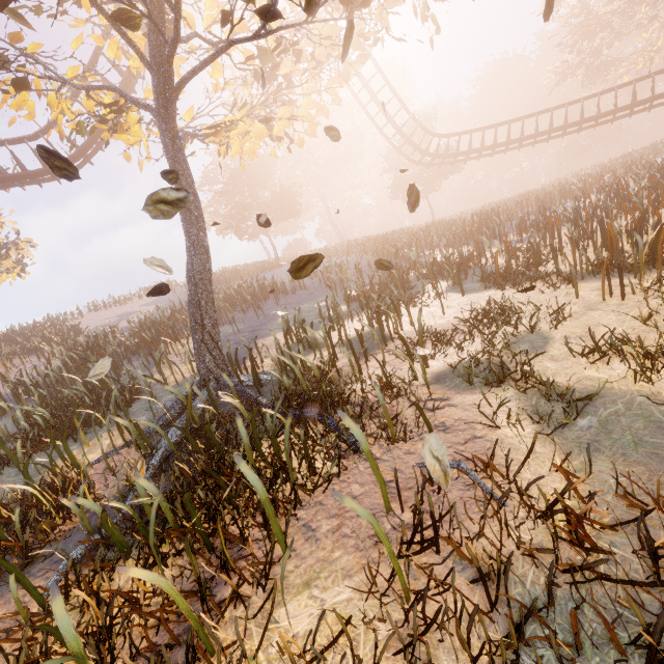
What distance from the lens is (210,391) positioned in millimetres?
6238

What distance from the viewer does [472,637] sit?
6.84 ft

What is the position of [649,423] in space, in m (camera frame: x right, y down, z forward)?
(3.12, 0.90, 3.26)

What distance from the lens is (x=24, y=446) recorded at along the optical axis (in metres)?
7.48

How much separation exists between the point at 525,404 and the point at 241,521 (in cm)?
357

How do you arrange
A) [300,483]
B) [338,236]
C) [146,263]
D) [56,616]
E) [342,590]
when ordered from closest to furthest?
[56,616], [342,590], [300,483], [146,263], [338,236]

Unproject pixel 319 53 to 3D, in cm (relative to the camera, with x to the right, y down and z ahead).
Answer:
(-30, -652, 777)

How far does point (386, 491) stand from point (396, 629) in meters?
1.19

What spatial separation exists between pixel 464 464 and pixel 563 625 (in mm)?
1312

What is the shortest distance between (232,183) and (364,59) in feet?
103

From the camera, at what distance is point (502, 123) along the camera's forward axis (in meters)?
23.9

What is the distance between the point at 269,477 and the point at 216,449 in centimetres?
103

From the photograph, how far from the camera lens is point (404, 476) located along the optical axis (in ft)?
11.7

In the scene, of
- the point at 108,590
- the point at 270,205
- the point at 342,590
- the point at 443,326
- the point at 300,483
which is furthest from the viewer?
the point at 270,205

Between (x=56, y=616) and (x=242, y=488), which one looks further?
(x=242, y=488)

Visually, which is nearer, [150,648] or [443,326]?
[150,648]

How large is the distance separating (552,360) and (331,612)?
4.40 m

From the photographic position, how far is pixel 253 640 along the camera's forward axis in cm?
246

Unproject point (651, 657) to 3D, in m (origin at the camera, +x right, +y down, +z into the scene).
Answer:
(1.55, 1.58, 1.61)

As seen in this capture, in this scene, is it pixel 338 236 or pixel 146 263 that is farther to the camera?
pixel 338 236

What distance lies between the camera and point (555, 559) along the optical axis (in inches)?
91.0

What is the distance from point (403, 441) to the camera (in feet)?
13.5

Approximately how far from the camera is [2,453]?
7406 millimetres
